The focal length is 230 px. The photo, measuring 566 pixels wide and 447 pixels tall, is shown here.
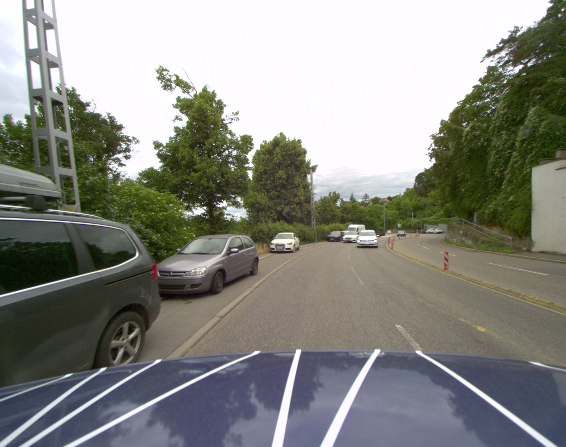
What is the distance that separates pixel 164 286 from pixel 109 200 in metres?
2.99

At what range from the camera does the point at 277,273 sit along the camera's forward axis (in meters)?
9.05

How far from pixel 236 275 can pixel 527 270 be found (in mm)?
11121

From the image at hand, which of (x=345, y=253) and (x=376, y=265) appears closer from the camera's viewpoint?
(x=376, y=265)

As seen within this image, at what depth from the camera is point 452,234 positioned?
2672 centimetres

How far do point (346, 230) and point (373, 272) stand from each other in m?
32.4

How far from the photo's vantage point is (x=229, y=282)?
6334 mm

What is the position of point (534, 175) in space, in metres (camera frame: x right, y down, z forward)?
(15.10, -2.88, 13.04)

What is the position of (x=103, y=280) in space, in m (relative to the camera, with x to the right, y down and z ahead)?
(-1.80, 0.58, 2.47)

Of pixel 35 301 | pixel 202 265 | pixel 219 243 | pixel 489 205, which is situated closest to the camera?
pixel 35 301

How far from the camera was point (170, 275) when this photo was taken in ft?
17.3

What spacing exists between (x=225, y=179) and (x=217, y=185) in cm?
74

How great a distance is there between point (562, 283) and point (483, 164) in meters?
20.5

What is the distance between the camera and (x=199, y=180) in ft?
44.7

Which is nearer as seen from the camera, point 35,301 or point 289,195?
point 35,301

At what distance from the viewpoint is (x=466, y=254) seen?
14.6 meters

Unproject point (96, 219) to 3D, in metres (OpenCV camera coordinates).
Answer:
(-3.86, -0.07, 5.17)

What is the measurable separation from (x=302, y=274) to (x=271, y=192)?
69.2 ft

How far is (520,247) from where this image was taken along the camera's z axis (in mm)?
14465

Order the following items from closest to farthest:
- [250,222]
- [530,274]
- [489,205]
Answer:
[530,274]
[489,205]
[250,222]

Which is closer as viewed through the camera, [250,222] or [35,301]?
[35,301]

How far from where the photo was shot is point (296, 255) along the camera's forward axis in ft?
50.5

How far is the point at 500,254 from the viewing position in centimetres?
1377
